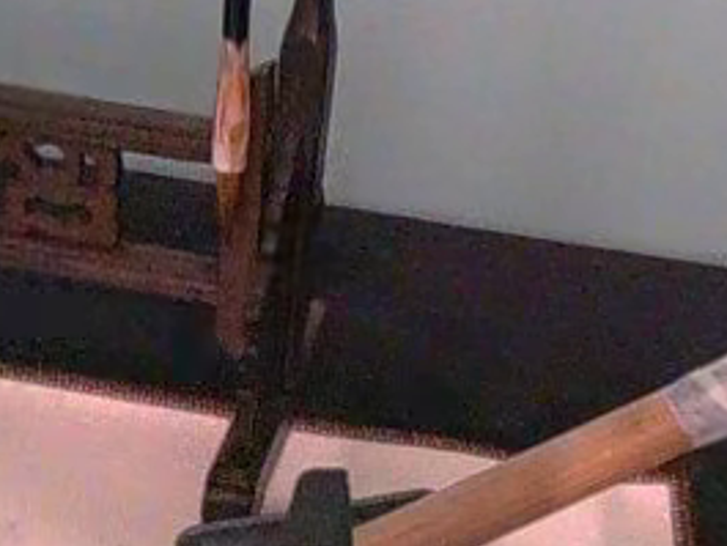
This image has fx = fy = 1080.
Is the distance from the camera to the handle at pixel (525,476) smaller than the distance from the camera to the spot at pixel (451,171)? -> yep
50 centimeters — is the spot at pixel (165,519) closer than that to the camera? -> yep
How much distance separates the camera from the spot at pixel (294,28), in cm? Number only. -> 28.8
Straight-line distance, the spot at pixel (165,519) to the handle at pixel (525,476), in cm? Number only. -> 15.1
